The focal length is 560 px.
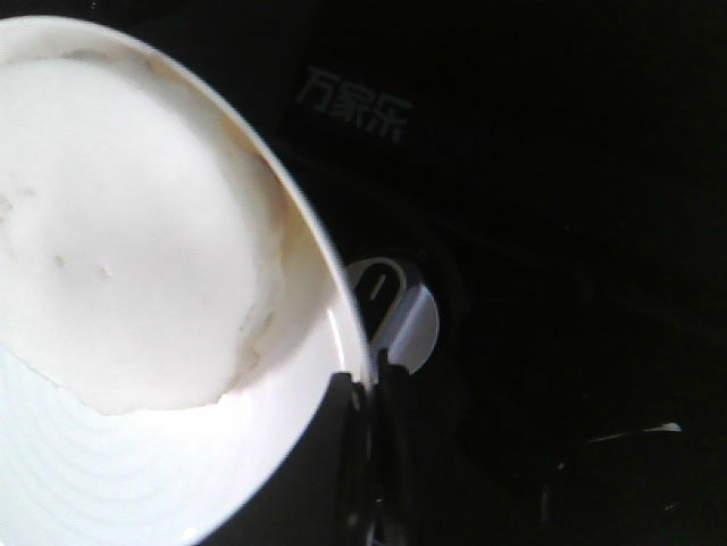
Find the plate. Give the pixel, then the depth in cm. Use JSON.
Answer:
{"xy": [323, 279], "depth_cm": 13.7}

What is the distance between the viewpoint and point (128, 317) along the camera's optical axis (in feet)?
0.450

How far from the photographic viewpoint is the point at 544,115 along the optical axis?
0.189 meters

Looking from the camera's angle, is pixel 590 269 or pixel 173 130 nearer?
pixel 173 130

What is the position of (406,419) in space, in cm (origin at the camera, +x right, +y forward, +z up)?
(0.7, 9.0, -2.6)

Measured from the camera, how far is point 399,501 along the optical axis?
0.231 ft

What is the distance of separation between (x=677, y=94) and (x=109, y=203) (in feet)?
0.554

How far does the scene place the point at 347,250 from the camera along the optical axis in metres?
0.207

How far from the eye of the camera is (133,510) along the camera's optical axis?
15.9 centimetres

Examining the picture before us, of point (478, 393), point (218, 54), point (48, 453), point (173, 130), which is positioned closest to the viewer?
point (173, 130)

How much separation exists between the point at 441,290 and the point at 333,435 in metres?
0.114

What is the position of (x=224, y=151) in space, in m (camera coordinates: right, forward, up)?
(-0.029, 0.118, 0.023)

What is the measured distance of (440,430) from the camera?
0.089 meters

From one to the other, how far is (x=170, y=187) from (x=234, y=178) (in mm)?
14

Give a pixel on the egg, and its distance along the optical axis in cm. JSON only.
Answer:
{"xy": [124, 250], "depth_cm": 13.1}

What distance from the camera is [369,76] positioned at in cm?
20.7

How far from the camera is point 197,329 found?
0.435 ft

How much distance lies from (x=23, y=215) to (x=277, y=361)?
0.070 metres

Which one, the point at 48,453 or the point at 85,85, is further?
the point at 48,453
